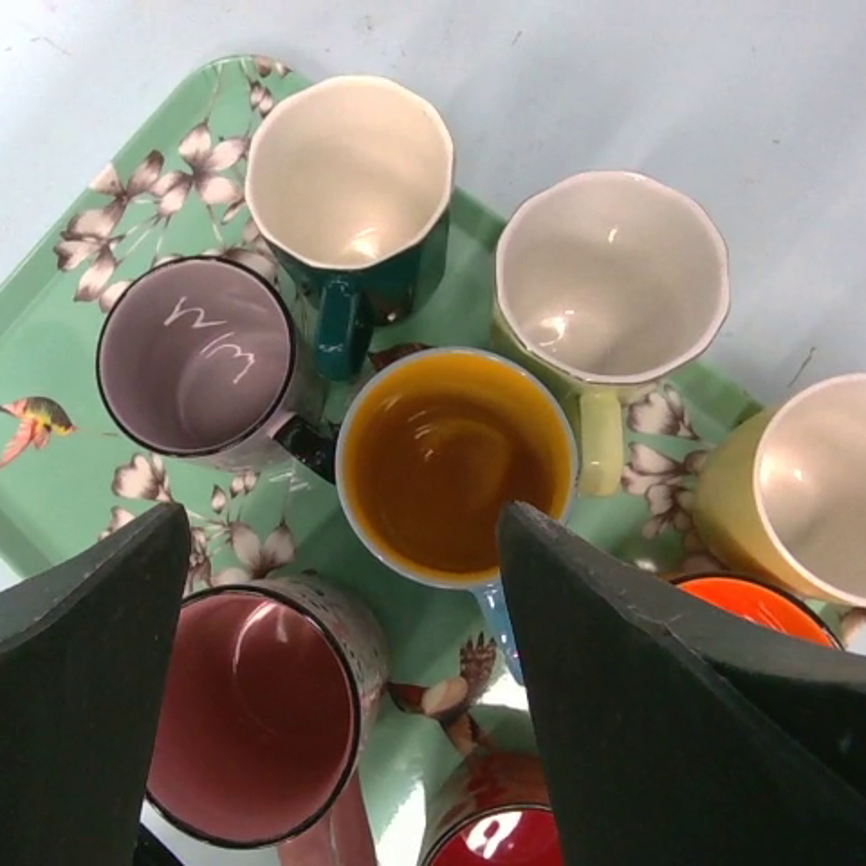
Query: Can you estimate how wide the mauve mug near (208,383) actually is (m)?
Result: roughly 0.093 m
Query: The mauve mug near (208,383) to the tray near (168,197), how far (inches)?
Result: roughly 4.7 in
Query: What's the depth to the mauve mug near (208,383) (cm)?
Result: 38.5 cm.
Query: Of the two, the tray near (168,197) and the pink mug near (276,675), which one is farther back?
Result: The tray, by depth.
